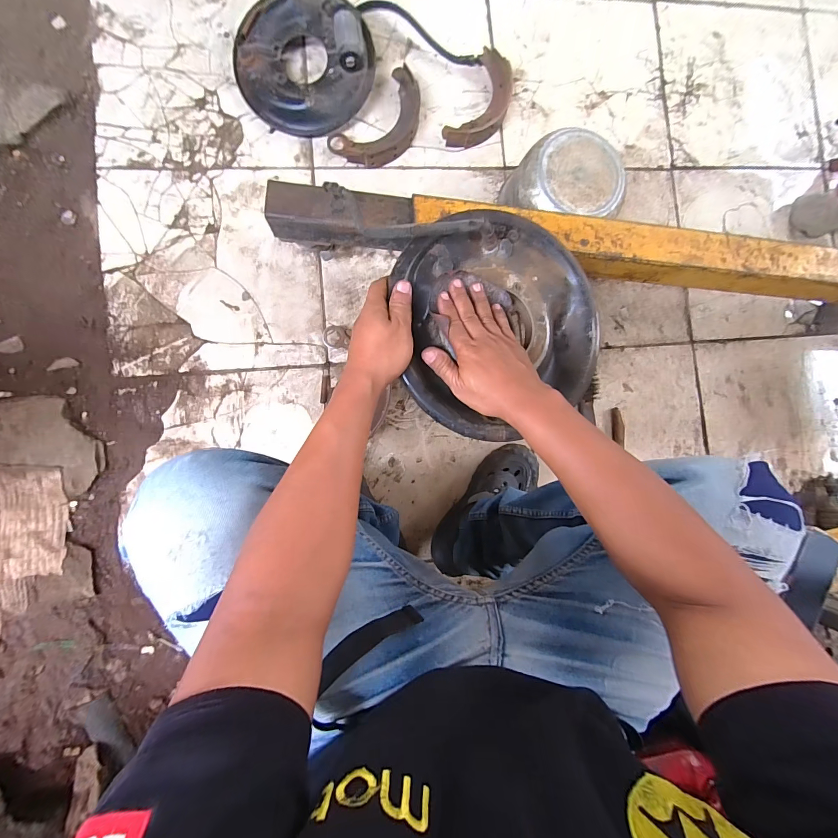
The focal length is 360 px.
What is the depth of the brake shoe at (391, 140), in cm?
72.3
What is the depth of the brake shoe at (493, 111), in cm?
75.1
